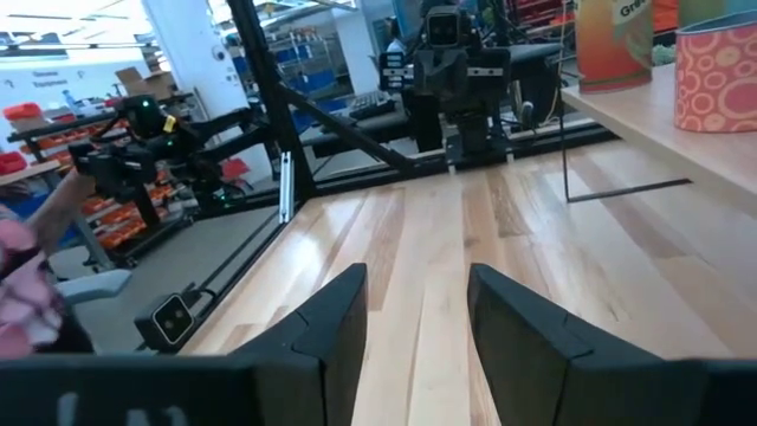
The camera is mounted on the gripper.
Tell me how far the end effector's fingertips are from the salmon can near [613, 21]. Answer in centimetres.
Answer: 37.7cm
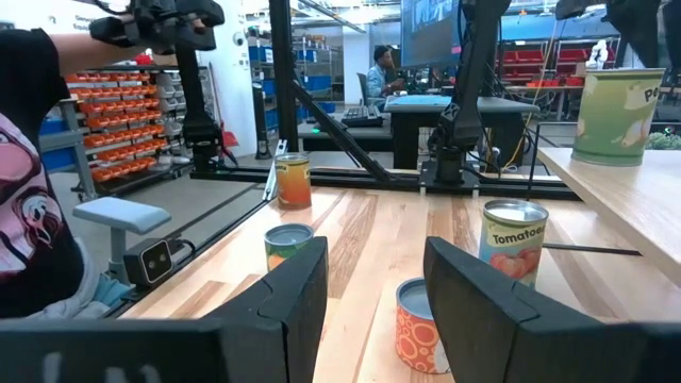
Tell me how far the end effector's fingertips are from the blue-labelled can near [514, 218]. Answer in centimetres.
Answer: 31.0cm
